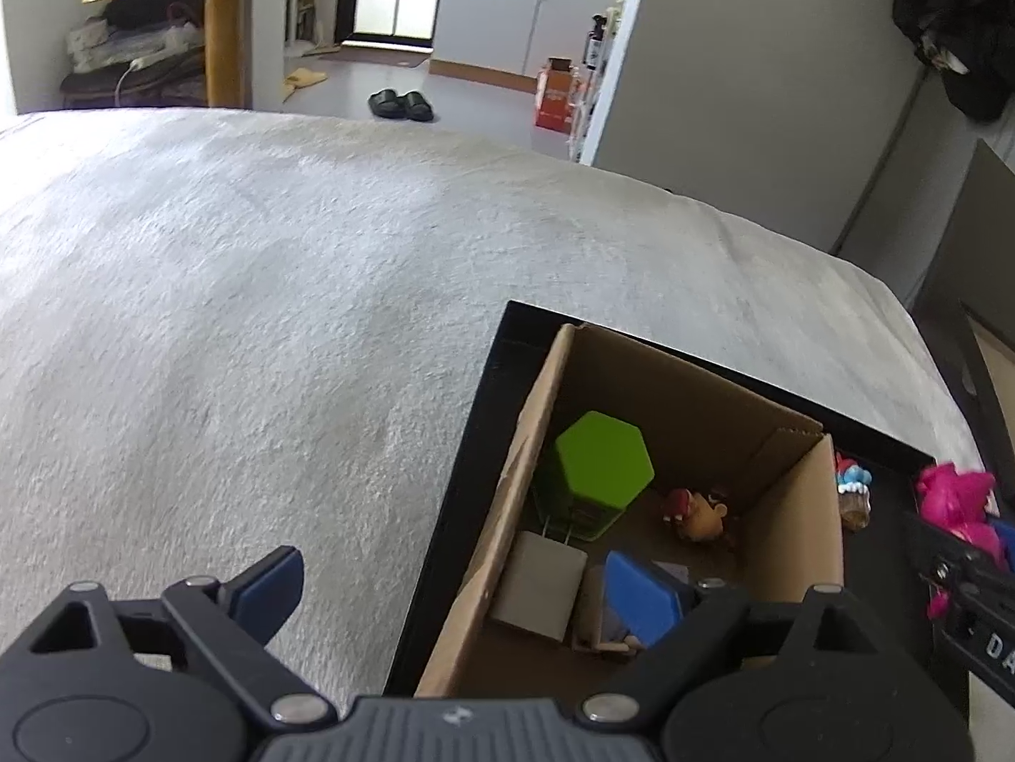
Does the green hexagonal block fit in 0.023 m of space side to side? True or false? false
Distance of the black tray from the lens? A rough figure will do. Reply in plain English. From the viewpoint of this photo, the black tray is 0.29 m away.
How long is the green hexagonal block in actual size? A rough figure will do. Reply in plain English. The longest side of the green hexagonal block is approximately 0.07 m.
what depth is the green hexagonal block at
A rough figure will do. Reply in plain English. The distance from the camera to the green hexagonal block is 0.24 m.
